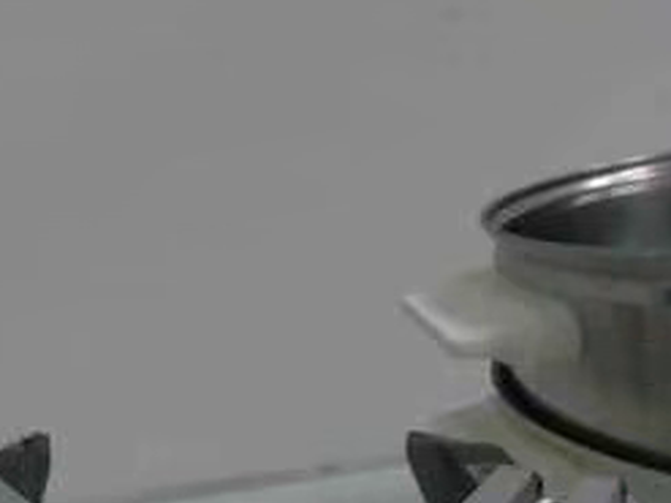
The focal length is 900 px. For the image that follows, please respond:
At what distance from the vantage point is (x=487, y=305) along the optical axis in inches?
13.79

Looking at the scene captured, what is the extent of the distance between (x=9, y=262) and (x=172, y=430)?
0.18 meters

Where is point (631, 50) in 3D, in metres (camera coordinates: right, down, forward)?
(0.206, -0.143, 0.675)

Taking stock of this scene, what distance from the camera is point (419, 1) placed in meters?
0.64

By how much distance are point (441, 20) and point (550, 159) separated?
0.13 metres

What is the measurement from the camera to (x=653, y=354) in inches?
11.80

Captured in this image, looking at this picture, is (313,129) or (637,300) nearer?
(637,300)

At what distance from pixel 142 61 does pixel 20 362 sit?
0.24m

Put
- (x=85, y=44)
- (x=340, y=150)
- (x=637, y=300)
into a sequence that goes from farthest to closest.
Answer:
(x=340, y=150) > (x=85, y=44) > (x=637, y=300)

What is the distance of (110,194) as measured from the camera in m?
0.63

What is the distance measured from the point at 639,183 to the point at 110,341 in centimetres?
37.3

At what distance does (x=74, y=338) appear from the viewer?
2.119ft

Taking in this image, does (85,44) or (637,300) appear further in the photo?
(85,44)

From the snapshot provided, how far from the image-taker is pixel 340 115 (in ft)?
2.13

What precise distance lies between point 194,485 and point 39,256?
0.694 ft

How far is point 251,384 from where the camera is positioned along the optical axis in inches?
26.58

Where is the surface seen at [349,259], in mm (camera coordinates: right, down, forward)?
(7, 6, 670)

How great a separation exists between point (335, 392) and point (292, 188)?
0.16 m

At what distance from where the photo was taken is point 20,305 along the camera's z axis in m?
0.63

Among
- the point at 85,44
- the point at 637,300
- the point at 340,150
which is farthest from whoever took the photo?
the point at 340,150

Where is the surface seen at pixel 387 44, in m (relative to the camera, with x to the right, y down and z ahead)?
(0.034, -0.146, 0.646)

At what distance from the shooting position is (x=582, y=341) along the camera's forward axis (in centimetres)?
32.1
